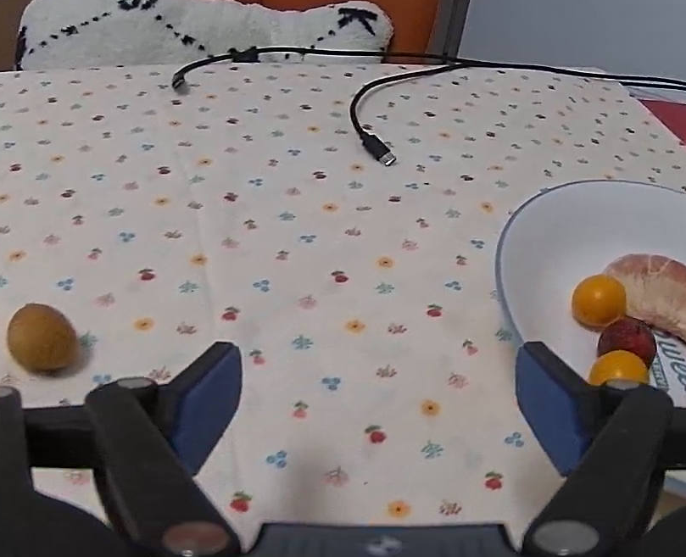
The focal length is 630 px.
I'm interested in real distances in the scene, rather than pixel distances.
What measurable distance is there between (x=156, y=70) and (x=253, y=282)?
0.802ft

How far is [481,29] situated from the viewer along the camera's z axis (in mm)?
1674

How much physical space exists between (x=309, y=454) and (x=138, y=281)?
0.113m

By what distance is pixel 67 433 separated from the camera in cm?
9.5

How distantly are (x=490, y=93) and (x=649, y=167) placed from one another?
14.2 cm

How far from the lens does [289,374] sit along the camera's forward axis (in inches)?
9.67

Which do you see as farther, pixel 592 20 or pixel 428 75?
pixel 592 20

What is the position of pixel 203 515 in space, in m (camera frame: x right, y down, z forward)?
(-0.016, 0.028, 0.069)

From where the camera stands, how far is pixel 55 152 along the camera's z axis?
342mm

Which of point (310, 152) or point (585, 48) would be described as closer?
point (310, 152)

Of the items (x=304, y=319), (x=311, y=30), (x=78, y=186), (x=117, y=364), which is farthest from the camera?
(x=311, y=30)

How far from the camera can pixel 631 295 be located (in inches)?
11.04

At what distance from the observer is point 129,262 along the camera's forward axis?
0.282m

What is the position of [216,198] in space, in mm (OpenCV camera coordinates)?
(-67, -41, 328)

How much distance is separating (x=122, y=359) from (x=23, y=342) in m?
0.041

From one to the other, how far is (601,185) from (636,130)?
0.208m

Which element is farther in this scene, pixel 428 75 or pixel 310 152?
pixel 428 75

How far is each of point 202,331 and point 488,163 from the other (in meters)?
0.225

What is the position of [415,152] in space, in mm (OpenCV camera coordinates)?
(46, -80, 394)

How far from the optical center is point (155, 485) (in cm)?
7.4

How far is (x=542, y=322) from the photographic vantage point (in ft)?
0.869

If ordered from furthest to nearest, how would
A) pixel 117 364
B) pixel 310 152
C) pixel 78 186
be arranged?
pixel 310 152 > pixel 78 186 > pixel 117 364

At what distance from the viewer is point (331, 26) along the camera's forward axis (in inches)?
27.79
